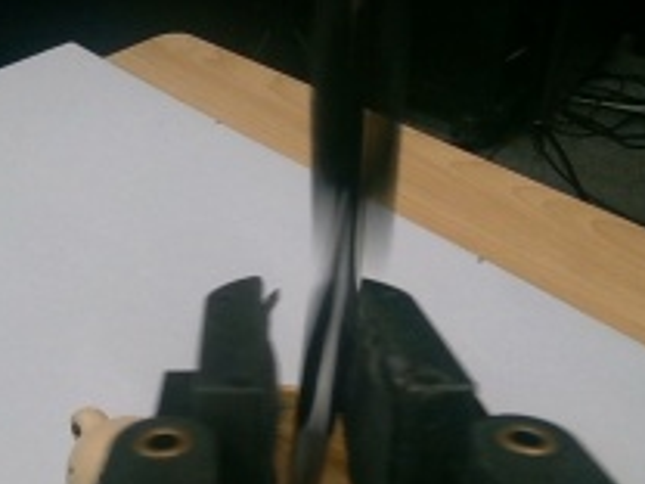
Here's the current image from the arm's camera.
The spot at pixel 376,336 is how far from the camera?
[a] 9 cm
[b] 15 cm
a

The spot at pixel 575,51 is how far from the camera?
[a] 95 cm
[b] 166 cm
b

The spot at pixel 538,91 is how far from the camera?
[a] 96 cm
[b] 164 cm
b

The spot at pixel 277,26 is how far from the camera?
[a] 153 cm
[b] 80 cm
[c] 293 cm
a

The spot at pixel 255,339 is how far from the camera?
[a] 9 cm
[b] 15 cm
a

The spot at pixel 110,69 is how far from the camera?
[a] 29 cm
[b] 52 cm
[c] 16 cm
b

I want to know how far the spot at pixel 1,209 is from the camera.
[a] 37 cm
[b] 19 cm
a

